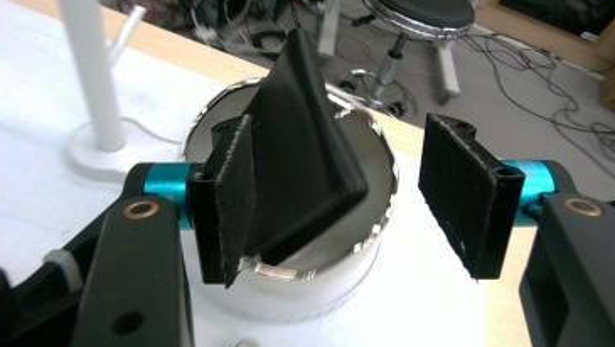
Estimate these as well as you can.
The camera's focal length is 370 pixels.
- How far apart are point x=450, y=302 and the white dish at pixel x=349, y=275 in real space, point to point? No need to be exact.
- 0.09 m.
- How far apart are point x=354, y=159 and point x=127, y=113 in real space, point to point? No need to be exact.
- 0.24 m.
- How far apart are point x=465, y=71 and point x=179, y=110 in real space, point to point? No need to be exact.
- 1.88 m.
